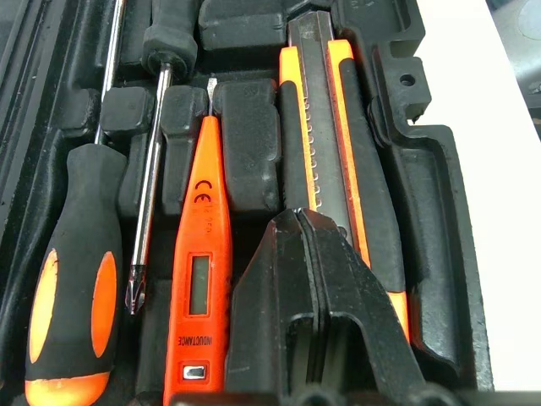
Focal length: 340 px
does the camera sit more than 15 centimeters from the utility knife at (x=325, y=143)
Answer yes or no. no
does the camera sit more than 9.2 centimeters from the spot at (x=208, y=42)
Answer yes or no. yes
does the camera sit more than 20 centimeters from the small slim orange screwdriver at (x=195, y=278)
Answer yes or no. no
